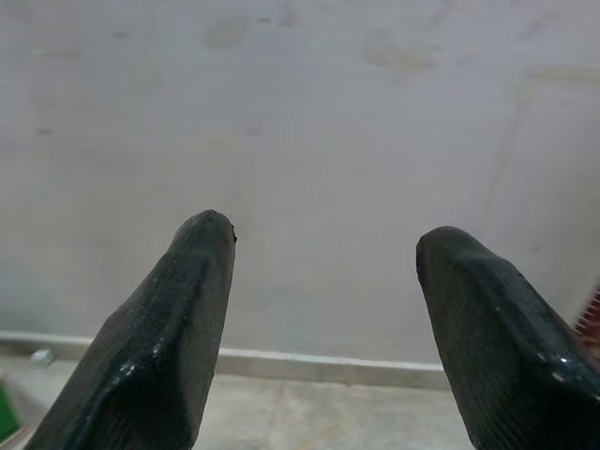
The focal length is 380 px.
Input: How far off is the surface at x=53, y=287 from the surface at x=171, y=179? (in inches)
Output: 16.6
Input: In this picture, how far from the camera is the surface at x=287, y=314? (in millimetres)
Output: 904
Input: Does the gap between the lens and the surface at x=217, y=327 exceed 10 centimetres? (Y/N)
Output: N
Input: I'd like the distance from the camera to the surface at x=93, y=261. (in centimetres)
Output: 85.4
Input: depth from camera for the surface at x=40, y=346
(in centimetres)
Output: 100.9
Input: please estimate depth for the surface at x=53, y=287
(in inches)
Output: 35.5
